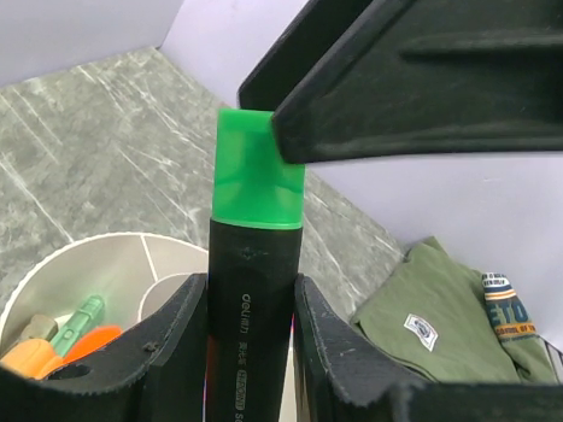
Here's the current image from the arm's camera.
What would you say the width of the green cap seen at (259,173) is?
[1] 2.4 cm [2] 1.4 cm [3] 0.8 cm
[1] 2.4 cm
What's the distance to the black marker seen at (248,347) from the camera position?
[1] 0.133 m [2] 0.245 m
[1] 0.133 m
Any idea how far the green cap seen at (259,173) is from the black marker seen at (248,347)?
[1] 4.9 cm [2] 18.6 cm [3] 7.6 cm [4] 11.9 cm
[1] 4.9 cm
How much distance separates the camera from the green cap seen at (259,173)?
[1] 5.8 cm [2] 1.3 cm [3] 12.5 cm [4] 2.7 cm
[3] 12.5 cm
